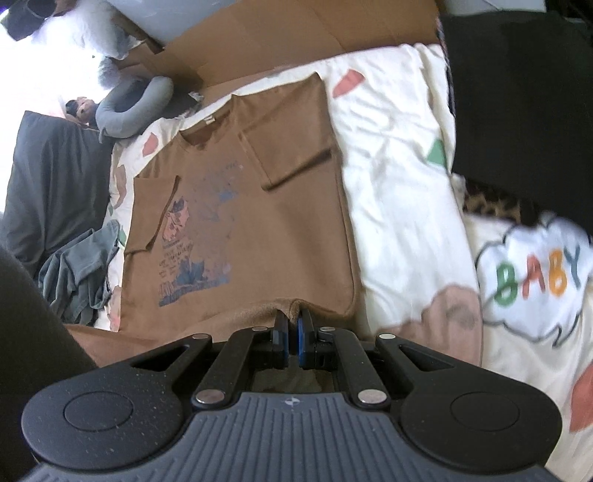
Depth reading at the spot at pixel 147,263? Roughly is fine.
56cm
So how far is the spot at pixel 499,124 from the spot at pixel 241,40? Roughly is fine.
61cm
Does the camera see the spot at pixel 454,112 from a shorter distance than the spot at pixel 241,40?
Yep
Give me the range from the camera to the spot at pixel 499,124. Roughly is fine.
19cm
Which has more distance from the camera: the spot at pixel 496,259 or the spot at pixel 354,289?
The spot at pixel 354,289
